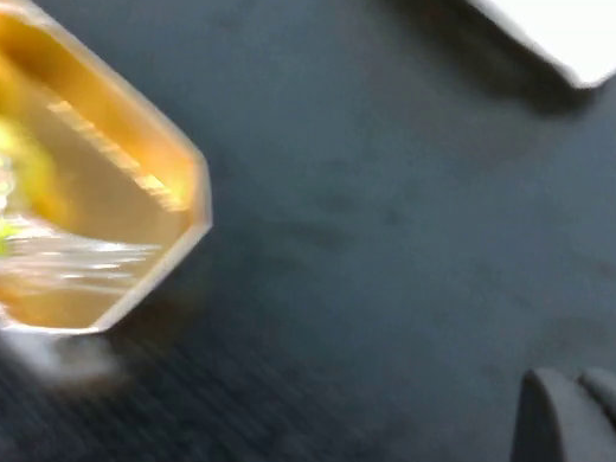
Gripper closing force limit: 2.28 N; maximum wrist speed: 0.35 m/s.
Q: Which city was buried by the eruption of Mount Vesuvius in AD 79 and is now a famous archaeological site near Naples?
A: Pompeii was buried by the eruption of Mount Vesuvius in AD 79.
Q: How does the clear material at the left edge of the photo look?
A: Shiny and wrinkled, like plastic film
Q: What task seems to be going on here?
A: Possibly picking up or placing items on a dark surface
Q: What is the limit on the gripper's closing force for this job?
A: The gripper's closing force is limited to 2.28 N.
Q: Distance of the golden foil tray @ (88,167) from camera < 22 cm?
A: no
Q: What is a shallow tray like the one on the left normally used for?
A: Holding food or small items
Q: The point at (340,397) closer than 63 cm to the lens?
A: yes
